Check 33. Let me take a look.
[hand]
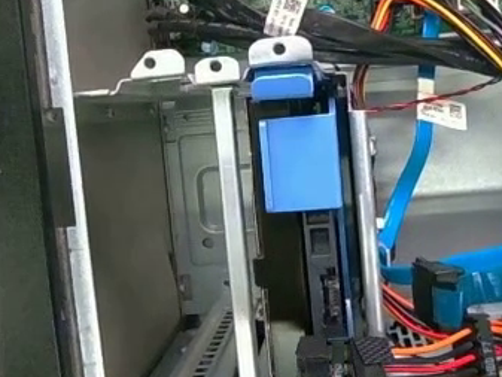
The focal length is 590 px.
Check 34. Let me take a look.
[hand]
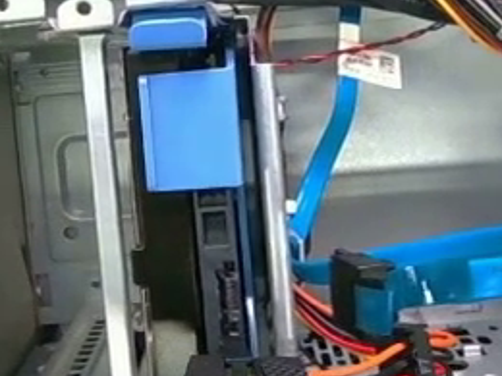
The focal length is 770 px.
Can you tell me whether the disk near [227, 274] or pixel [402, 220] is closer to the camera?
the disk near [227, 274]
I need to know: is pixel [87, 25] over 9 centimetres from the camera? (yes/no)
yes
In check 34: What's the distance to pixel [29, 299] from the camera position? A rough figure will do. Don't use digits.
thirty-two centimetres
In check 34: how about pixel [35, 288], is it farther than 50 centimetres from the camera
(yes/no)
no
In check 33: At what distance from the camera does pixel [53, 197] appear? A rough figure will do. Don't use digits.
sixteen centimetres
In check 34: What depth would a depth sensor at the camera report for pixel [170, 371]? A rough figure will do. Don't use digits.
eighteen centimetres
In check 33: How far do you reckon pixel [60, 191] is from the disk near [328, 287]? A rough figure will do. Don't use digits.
eight centimetres
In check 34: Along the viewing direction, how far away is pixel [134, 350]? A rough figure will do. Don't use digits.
eighteen centimetres
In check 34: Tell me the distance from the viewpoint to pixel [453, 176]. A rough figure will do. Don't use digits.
thirty-three centimetres
